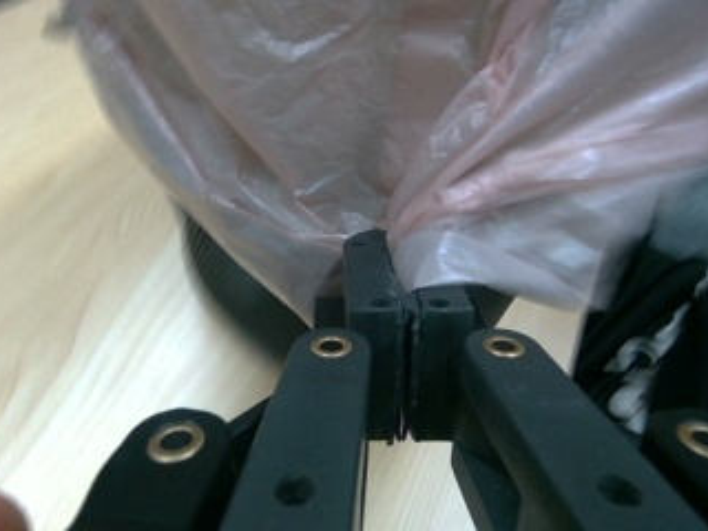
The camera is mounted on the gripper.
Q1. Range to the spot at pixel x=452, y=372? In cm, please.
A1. roughly 8.5 cm

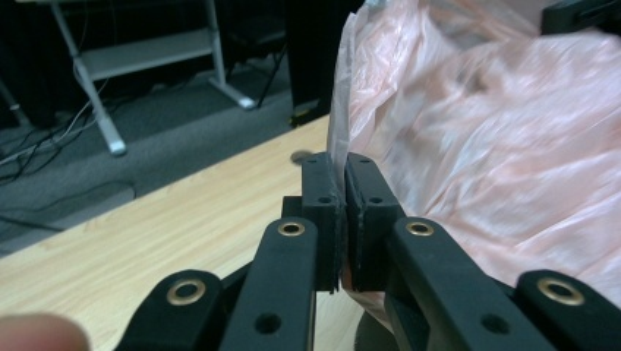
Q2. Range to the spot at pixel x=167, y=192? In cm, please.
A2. roughly 50.9 cm

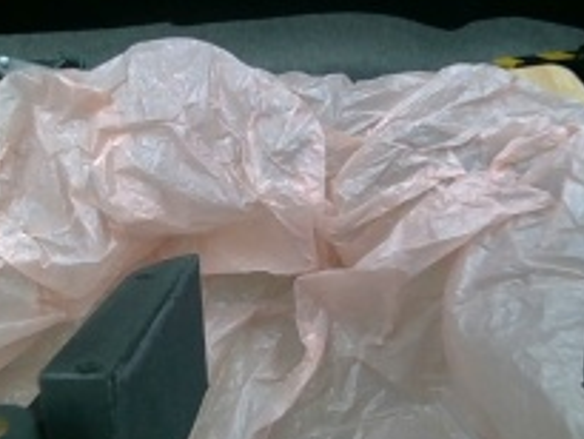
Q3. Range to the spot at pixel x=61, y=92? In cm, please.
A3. roughly 17.1 cm

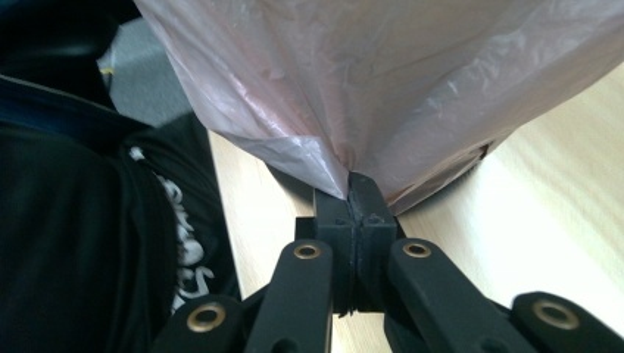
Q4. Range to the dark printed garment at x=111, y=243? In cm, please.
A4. roughly 26.1 cm

